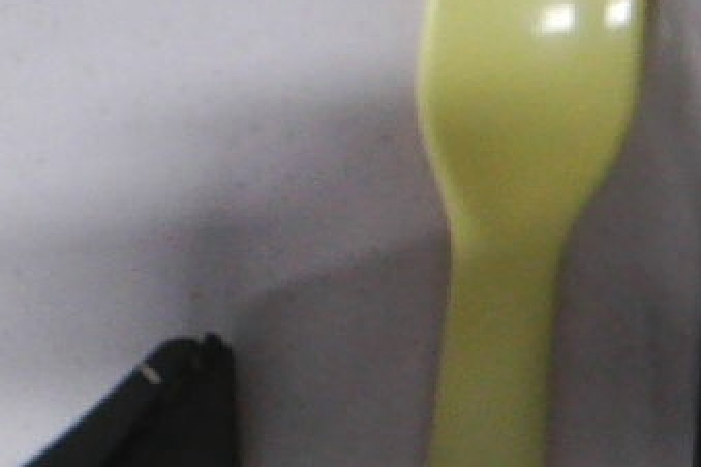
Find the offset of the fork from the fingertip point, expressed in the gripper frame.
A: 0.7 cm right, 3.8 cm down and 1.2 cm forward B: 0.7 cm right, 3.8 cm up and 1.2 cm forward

B

